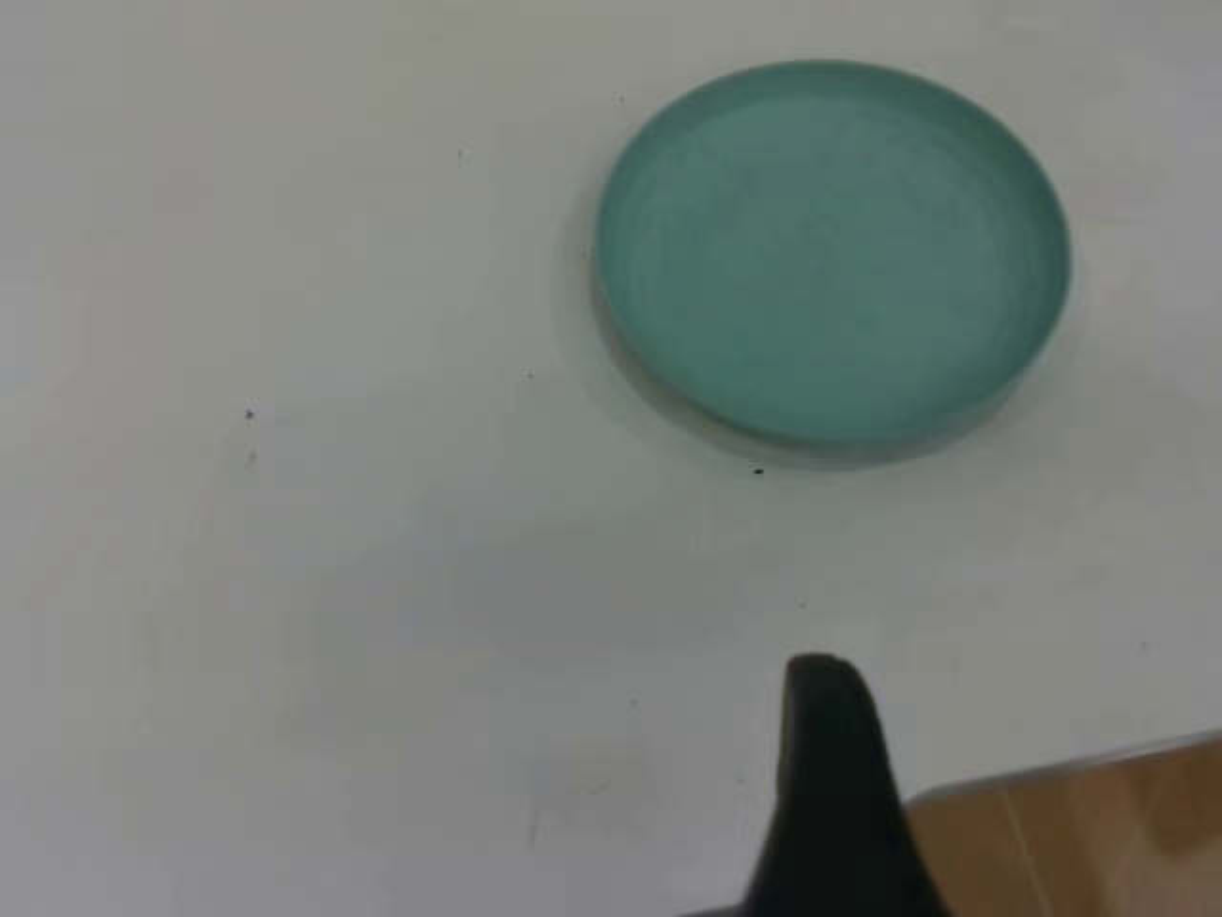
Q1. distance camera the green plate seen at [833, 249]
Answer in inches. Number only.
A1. 20.3

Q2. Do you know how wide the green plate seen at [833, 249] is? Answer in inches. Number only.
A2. 7.9

